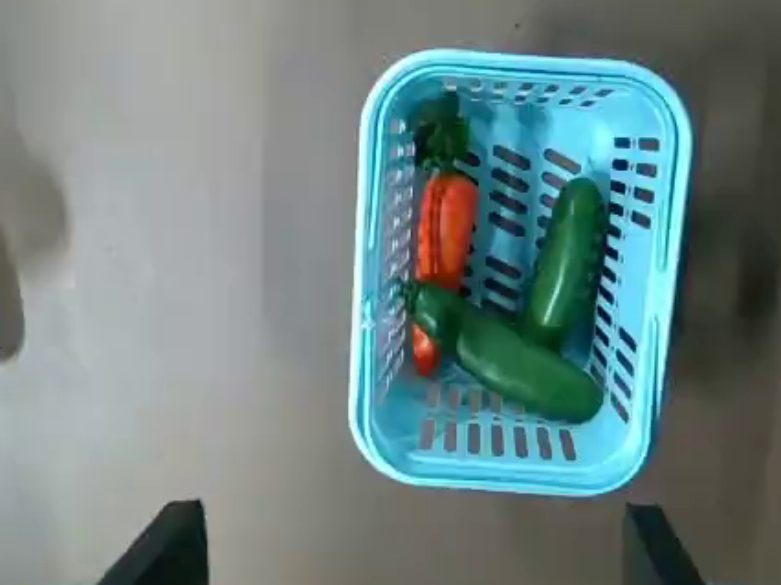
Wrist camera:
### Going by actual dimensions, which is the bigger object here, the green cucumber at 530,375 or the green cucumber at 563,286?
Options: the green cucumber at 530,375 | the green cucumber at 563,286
the green cucumber at 530,375

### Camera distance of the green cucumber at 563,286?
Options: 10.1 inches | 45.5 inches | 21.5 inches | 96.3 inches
21.5 inches

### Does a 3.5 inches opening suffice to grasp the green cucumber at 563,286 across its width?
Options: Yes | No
Yes

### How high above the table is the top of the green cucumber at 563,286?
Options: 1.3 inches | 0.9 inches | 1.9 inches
1.9 inches

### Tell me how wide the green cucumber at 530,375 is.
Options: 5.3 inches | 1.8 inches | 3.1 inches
1.8 inches

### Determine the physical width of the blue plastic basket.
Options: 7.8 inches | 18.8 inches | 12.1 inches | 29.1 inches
7.8 inches

